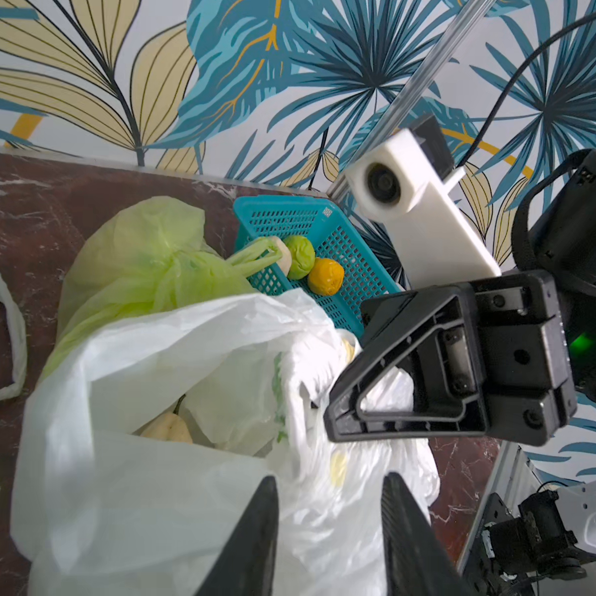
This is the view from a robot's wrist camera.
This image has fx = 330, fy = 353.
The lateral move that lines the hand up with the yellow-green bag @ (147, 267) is 6.1 inches to the left.
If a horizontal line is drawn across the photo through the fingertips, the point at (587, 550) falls below it.
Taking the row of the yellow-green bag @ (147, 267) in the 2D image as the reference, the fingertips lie below it.
